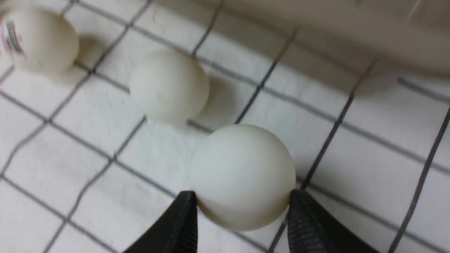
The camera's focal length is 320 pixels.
breadth of the table tennis ball at (243, 170)	0.037 meters.
the table tennis ball at (243, 170) distance from lens	0.106 meters.
